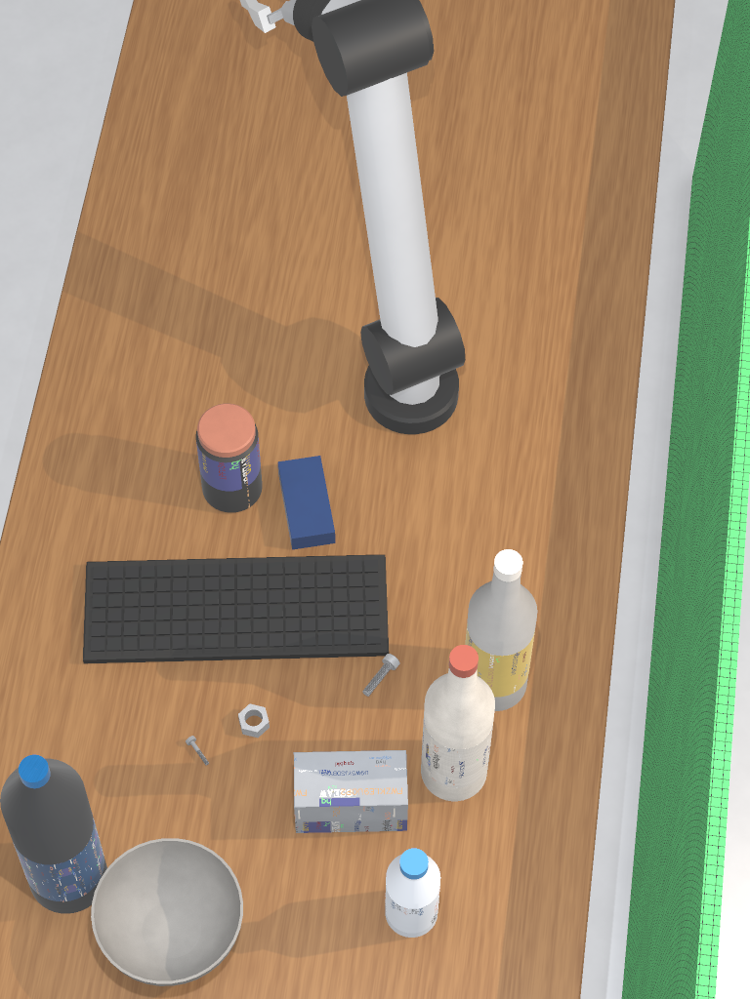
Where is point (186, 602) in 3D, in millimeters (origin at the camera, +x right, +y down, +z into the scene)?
(-223, 122, 2711)

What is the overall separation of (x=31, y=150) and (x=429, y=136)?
121.3 centimetres

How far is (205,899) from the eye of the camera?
2539 millimetres

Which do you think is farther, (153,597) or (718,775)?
(153,597)

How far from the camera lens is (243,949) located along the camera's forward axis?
2522 millimetres

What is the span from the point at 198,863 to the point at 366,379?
660 mm

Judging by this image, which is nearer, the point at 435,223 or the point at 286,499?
the point at 286,499

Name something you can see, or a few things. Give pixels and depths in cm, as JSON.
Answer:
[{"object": "nut", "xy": [254, 712], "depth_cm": 265.1}, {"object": "bottle", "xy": [503, 630], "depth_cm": 249.1}]

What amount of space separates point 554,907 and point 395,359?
26.30 inches

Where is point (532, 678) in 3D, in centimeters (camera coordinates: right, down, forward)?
(18.5, 21.0, 268.3)

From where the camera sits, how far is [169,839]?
8.238 feet

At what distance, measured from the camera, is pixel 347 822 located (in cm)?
256.4

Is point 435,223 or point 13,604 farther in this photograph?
point 435,223

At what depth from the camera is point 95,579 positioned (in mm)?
2729

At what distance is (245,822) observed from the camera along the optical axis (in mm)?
2594

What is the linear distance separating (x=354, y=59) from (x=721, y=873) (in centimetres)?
92.6

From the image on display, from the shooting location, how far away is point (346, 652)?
2.685 meters

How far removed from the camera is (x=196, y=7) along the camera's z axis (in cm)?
318.2
